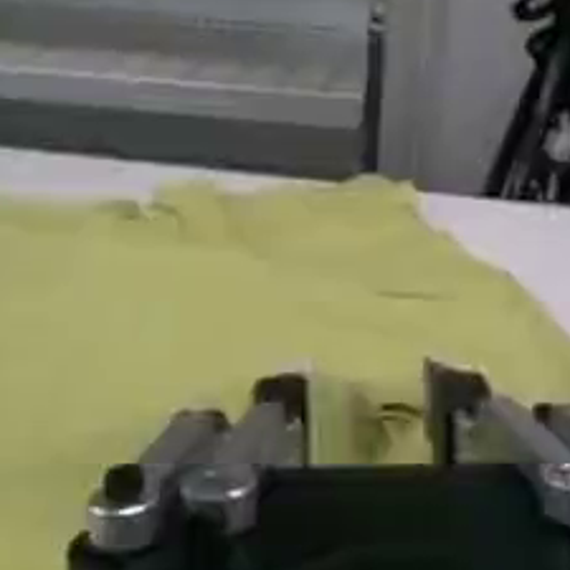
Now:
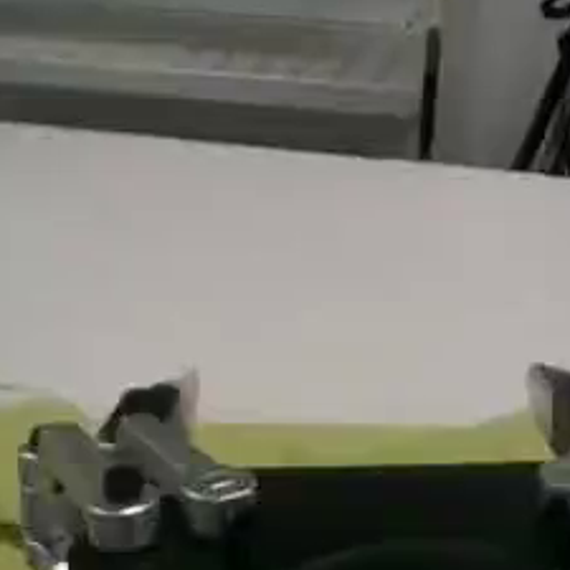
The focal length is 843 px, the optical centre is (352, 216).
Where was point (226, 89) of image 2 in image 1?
[146, 98]
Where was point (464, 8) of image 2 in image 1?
[431, 12]
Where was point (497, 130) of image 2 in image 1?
[469, 146]
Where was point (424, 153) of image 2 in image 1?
[369, 170]
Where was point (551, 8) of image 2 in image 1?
[524, 10]
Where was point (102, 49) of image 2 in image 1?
[14, 53]
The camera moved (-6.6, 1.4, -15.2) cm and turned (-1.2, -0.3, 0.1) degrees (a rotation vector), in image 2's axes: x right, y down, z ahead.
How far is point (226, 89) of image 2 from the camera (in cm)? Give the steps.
Match in image 1: (146, 98)
Lens distortion: small
With the camera's turn undone = (146, 98) rotated by (1.2, 0.3, -0.1) degrees = (150, 80)
Disparity in x = 150 - 226 = -76 px
Pixels from centre = 150 - 352 = -202 px
Depth = (focal length * move right - pixels from centre * move ahead) / disparity = (843 * (-6.6) - (-202) * (-15.2)) / (-76) = (-5563.8 - 3070.4) / (-76) = -8634.2 / (-76) = 113.6 cm
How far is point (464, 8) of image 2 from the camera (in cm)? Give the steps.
Match in image 1: (431, 12)
Lens distortion: small
With the camera's turn undone = (431, 12) rotated by (1.2, 0.3, -0.1) degrees = (436, -7)
Disparity in x = 436 - 464 = -28 px
Pixels from centre = 436 - 352 = 84 px
Depth = (focal length * move right - pixels from centre * move ahead) / disparity = (843 * (-6.6) - 84 * (-15.2)) / (-28) = (-5563.8 - (-1276.8)) / (-28) = -4287 / (-28) = 153.1 cm
